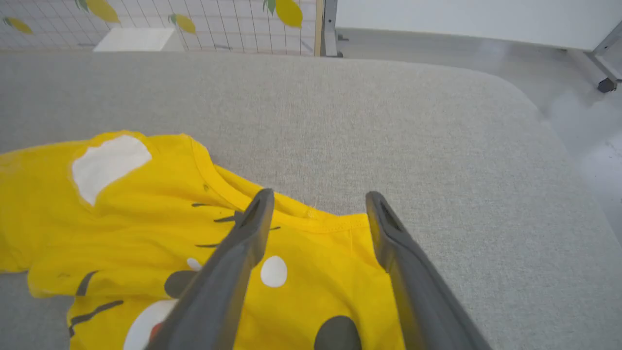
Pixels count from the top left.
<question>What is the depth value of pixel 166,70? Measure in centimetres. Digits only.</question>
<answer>31.0</answer>
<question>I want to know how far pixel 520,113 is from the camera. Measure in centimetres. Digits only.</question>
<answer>30.0</answer>
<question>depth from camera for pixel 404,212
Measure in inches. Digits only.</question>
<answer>8.1</answer>
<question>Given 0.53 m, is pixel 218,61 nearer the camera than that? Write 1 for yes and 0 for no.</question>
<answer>1</answer>
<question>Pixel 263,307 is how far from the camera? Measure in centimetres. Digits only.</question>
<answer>15.0</answer>
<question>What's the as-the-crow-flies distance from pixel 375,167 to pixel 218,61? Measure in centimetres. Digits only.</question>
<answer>26.1</answer>
